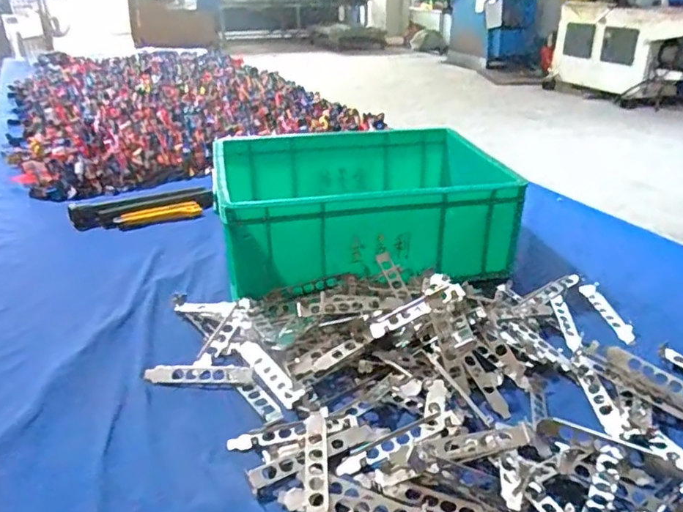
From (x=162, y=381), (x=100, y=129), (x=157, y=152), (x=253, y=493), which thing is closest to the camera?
(x=253, y=493)

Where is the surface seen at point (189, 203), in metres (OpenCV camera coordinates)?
(-0.278, -0.097, 1.083)

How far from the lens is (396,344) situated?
0.65 metres

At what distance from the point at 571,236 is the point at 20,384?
82.3cm

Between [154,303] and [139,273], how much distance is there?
3.93 inches

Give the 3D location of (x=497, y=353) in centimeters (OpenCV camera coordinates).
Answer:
(17.5, 11.0, 64.2)

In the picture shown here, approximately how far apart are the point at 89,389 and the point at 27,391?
0.06 meters

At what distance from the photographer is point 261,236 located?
0.73m

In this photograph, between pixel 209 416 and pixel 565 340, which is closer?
pixel 209 416

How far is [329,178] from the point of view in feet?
3.36

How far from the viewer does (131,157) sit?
4.133 feet

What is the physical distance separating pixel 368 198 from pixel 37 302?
45.8 centimetres

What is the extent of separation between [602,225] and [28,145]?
1.30 metres

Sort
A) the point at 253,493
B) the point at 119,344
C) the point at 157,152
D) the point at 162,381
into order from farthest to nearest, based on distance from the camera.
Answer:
the point at 157,152 → the point at 119,344 → the point at 162,381 → the point at 253,493

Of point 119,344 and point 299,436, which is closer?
point 299,436

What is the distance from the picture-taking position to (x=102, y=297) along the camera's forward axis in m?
0.80

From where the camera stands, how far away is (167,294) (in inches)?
31.73

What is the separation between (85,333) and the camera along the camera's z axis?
2.340 feet

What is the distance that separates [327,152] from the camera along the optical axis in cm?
99.0

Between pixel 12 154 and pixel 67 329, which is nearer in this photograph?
pixel 67 329

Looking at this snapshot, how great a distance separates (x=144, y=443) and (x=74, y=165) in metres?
0.81

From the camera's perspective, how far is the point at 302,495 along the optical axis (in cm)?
47.8

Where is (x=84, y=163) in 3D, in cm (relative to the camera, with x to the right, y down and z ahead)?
(-52.3, -18.8, 121.7)
